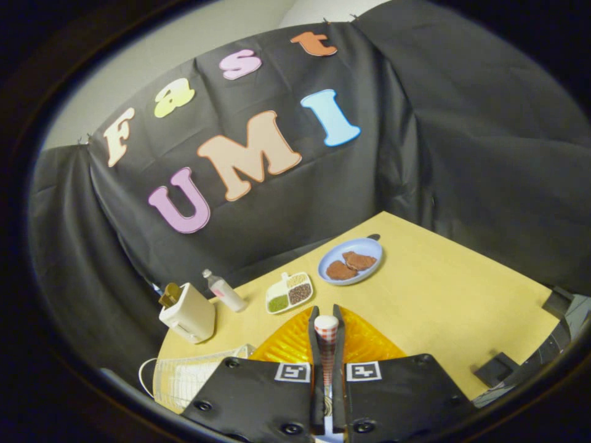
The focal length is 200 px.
Operator: distance from camera to the point @ (x=292, y=344)? Give it in centimeters. Digits only.
Robot: 8.7
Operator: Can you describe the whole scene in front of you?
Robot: I'm looking at a yellowish tabletop set with several kitchen items and some food, with my black gripper at the bottom of the view. Behind the table hangs dark cloth decorated with large colourful letters. The view is rounded, with black corners.
Operator: Distance of the blue plate @ (x=351, y=260) from the lens? Give it in centimeters. Digits only.
Robot: 55.7
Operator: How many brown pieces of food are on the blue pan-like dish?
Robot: Two.
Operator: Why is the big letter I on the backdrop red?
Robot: It isn't red; it's blue.
